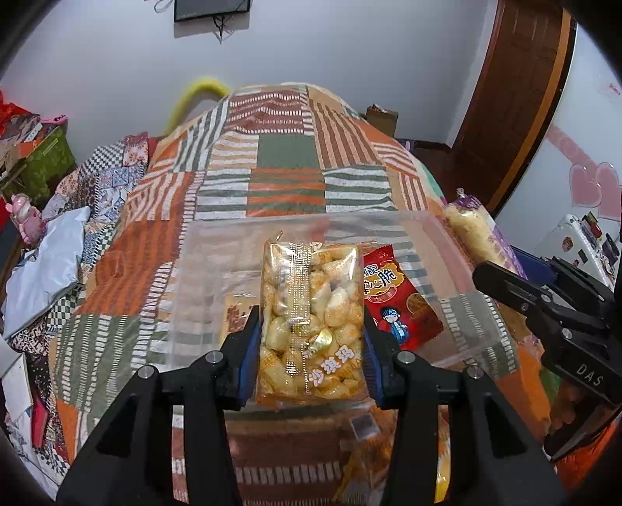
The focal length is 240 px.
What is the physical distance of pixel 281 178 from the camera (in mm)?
367

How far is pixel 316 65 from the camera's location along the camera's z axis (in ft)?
3.709

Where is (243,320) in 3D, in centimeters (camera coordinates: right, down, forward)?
(-4.9, 5.0, 16.1)

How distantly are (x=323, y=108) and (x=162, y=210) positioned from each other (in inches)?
17.45

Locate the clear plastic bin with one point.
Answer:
(202, 272)

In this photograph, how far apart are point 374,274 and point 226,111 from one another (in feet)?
1.594

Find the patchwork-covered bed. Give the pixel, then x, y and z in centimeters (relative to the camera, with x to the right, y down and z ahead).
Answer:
(283, 155), at (-5.0, -17.0, 40.0)

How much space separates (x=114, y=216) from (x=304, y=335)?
0.791 m

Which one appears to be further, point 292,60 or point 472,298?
point 292,60

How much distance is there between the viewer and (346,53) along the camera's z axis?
109.8 cm

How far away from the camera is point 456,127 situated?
1739 mm

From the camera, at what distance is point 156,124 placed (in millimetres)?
1067

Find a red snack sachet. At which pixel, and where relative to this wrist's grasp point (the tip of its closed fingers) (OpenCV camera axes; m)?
(396, 299), offset (0.080, 0.011, 0.083)

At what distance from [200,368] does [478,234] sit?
0.147 metres

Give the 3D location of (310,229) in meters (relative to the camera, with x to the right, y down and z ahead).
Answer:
(-0.001, -0.027, 0.307)

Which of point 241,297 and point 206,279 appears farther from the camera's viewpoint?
point 206,279

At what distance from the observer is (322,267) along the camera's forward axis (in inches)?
4.03

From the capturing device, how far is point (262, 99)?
0.472 meters

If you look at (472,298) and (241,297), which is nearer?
(241,297)

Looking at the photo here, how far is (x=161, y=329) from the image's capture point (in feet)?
0.652
